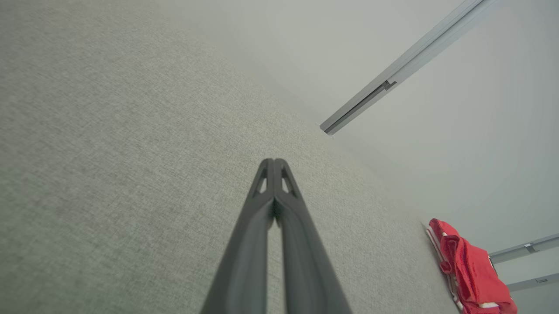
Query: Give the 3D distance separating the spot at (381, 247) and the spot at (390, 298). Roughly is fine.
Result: 6 centimetres
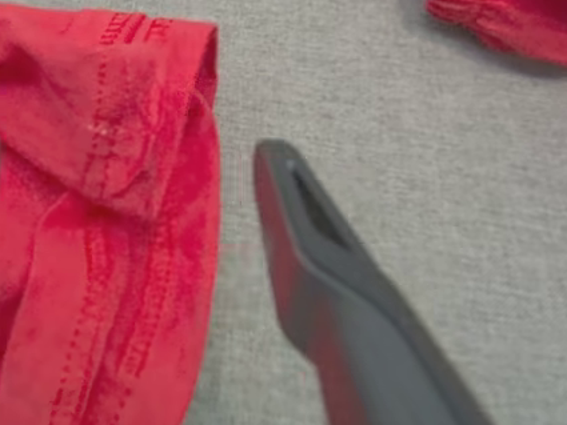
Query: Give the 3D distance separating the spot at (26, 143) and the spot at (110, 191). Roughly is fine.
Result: 2 centimetres
